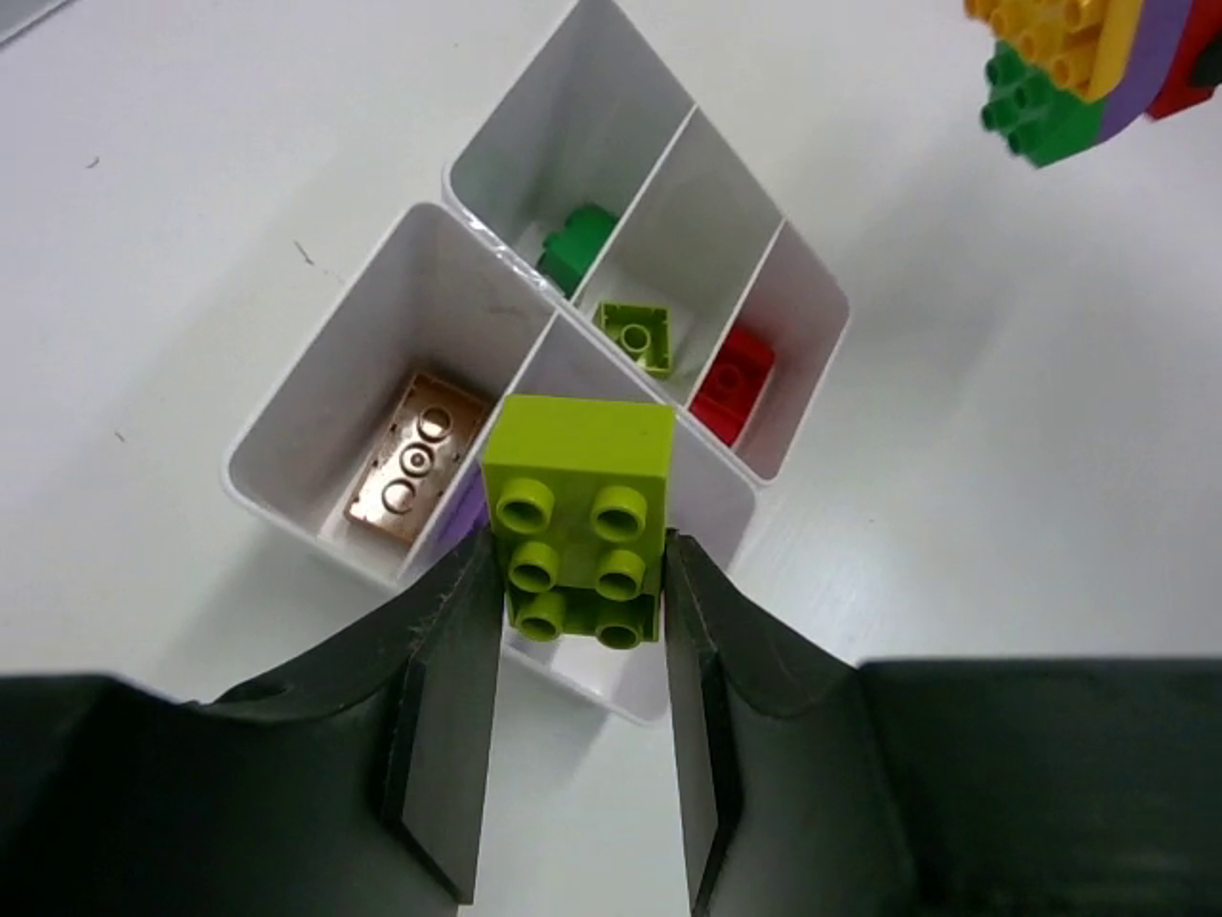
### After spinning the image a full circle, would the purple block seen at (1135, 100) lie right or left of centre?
right

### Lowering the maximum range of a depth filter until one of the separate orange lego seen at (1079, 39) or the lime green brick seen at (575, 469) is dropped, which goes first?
the separate orange lego

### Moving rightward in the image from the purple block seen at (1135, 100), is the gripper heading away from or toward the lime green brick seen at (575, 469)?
away from

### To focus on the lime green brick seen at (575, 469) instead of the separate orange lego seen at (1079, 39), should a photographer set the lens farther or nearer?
nearer

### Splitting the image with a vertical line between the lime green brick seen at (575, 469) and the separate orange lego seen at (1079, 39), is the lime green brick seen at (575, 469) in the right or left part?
left

